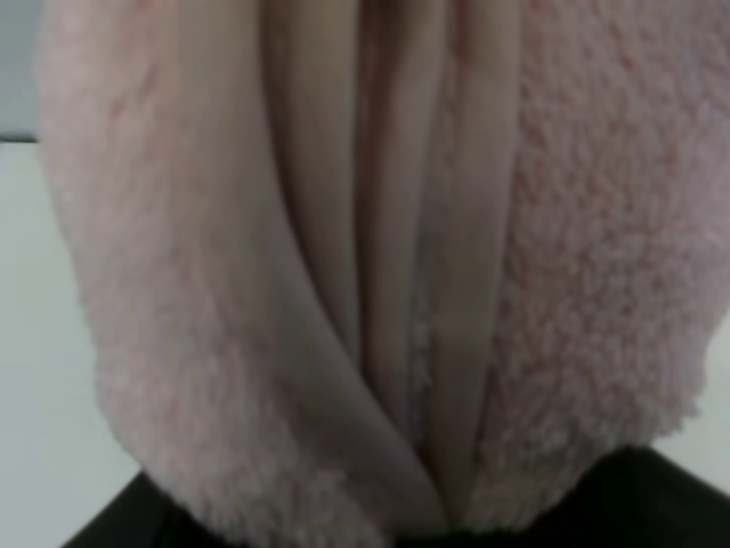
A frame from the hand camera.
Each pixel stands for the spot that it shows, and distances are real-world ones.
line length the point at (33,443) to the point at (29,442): 6 millimetres
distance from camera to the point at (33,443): 518 millimetres
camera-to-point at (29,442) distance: 521 millimetres
